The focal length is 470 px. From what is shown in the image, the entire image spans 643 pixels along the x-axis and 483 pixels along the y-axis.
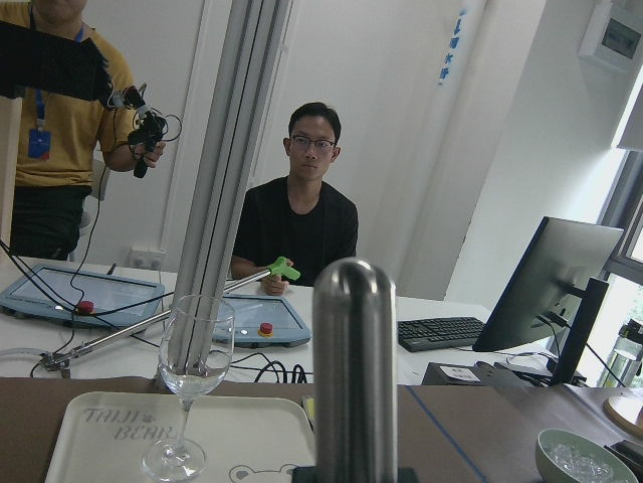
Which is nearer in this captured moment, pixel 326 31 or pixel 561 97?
pixel 561 97

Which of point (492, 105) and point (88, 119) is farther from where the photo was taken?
point (492, 105)

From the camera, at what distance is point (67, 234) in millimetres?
1464

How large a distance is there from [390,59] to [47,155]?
6.146 ft

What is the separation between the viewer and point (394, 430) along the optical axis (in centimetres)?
10.9

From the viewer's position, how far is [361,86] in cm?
263.0

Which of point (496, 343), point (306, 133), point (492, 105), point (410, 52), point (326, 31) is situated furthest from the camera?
point (410, 52)

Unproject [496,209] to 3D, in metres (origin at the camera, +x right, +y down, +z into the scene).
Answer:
(0.891, -0.175, 2.384)

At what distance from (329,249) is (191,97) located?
4.045ft

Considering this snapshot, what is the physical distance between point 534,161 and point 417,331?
1.479 meters

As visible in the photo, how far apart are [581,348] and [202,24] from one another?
2163 mm

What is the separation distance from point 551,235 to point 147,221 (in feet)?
6.824

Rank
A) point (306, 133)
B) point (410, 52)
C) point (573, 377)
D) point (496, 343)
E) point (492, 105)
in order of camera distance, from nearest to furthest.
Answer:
point (496, 343), point (573, 377), point (306, 133), point (492, 105), point (410, 52)

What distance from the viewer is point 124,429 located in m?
0.565

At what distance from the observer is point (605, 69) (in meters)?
2.377

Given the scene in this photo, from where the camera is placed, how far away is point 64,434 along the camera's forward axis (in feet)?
1.715

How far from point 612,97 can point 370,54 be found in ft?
4.262

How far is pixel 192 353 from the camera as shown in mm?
483

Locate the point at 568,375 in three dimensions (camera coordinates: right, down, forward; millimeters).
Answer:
(580, 310, 1100)

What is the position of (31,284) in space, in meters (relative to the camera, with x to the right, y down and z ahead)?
(-0.633, 0.087, 1.017)

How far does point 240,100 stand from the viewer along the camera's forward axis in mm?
567

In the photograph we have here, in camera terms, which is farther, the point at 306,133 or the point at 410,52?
the point at 410,52

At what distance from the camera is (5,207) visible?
1.100 metres
